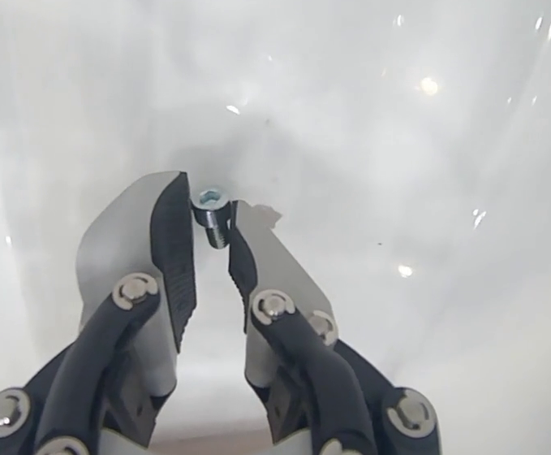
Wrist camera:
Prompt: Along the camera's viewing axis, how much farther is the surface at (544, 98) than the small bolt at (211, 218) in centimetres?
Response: roughly 3.4 centimeters

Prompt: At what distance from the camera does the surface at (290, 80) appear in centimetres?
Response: roughly 11.8 centimeters

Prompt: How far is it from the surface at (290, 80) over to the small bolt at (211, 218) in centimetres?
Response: roughly 4.9 centimeters

